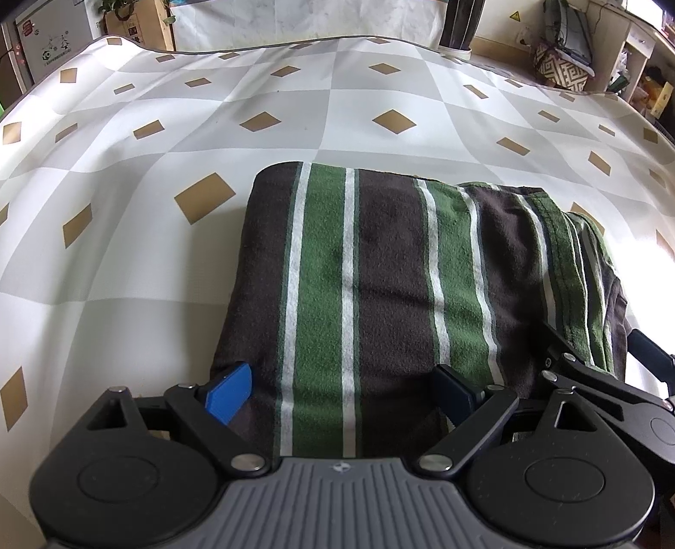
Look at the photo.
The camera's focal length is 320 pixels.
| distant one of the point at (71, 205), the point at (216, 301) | The point at (71, 205). |
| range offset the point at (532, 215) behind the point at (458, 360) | 34mm. |
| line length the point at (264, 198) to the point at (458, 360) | 142mm. |
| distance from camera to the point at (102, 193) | 268mm. |
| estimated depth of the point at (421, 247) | 175mm. |
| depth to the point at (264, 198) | 185mm. |
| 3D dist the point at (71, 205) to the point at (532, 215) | 445mm. |
